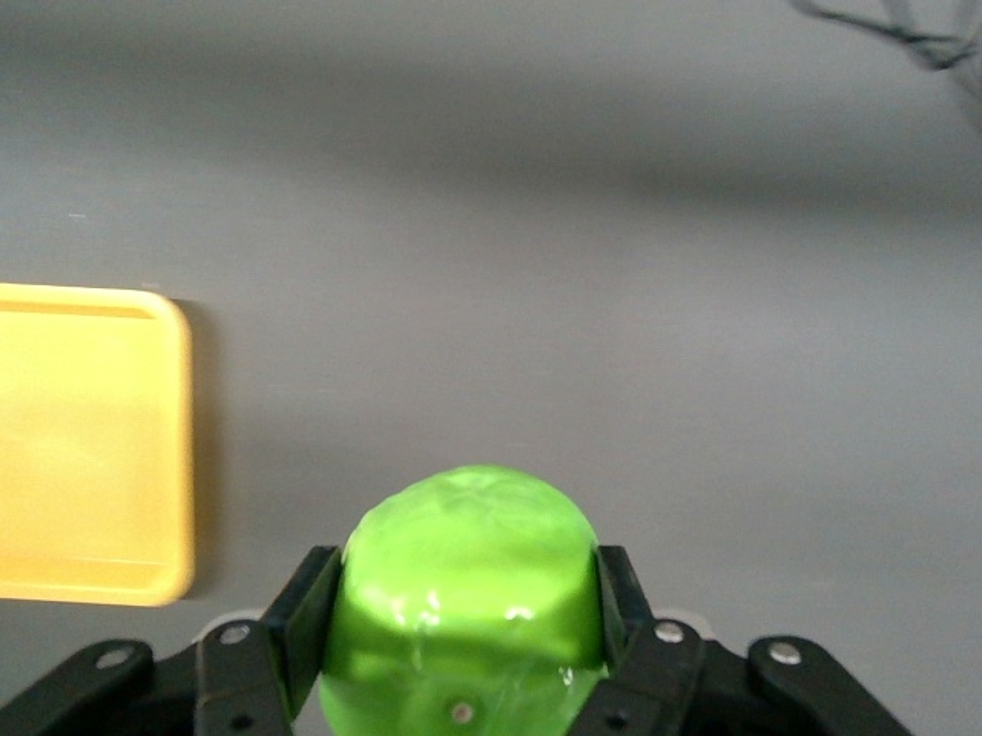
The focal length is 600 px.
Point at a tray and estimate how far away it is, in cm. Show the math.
Pixel: (97, 505)
Edge pixels: (96, 290), (96, 601)
Size in the image = 601 - 290 = 311 px
Physical size ≈ 26.6 cm
Distance = focal length * physical size / size in the image = 600 * 26.6 / 311 = 51.3 cm
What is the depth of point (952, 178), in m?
0.471
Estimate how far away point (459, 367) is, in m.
0.495
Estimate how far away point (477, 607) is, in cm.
13.0
